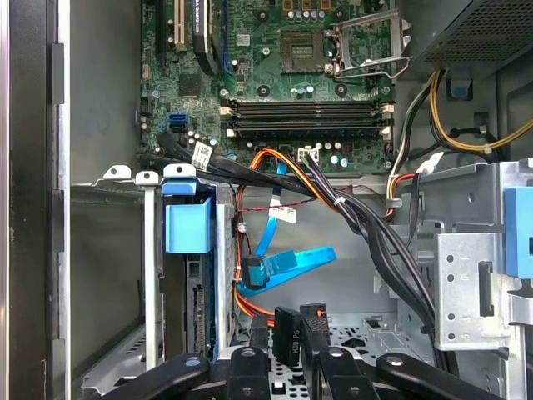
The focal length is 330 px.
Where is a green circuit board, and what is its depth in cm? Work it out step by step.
Position in the image: (256, 41)
Opposite edges: (141, 87), (392, 87)
Size in the image = 392 - 141 = 251 px
True size: about 24.3 cm
Depth = focal length * true size / size in the image = 330 * 24.3 / 251 = 31.9 cm
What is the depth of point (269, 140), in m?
0.31
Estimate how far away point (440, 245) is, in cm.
17.0
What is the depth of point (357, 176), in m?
0.32
